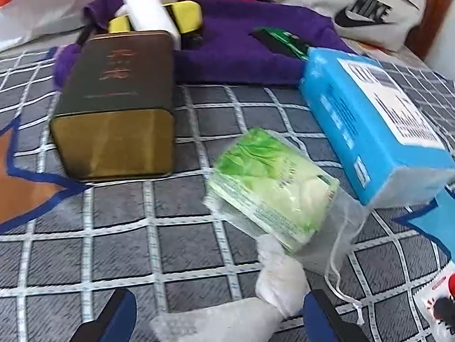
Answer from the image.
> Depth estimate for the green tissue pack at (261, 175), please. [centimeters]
about 18.3 cm
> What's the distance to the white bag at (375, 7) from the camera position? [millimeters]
about 381 mm
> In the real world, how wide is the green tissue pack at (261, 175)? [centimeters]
about 7.4 cm
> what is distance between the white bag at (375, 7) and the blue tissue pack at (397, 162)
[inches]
about 16.5 in
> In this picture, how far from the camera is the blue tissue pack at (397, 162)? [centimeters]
about 17.5 cm
